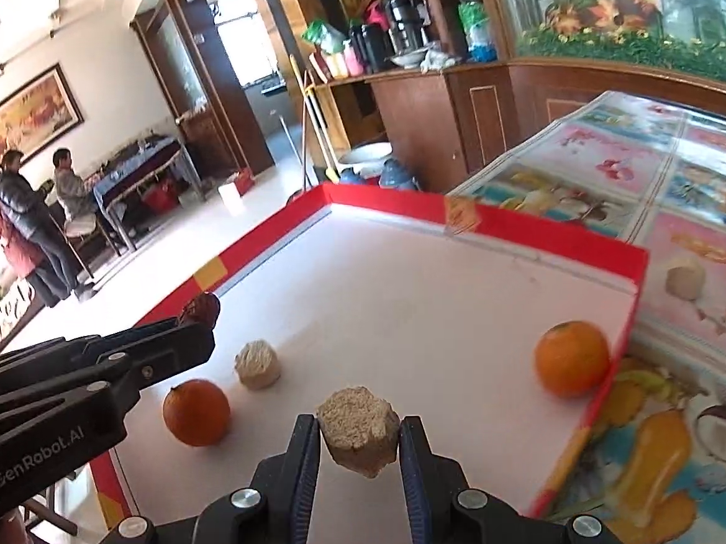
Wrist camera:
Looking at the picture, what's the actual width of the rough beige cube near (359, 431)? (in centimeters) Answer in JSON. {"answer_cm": 2.3}
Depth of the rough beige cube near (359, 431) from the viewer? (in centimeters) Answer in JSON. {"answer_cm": 11.1}
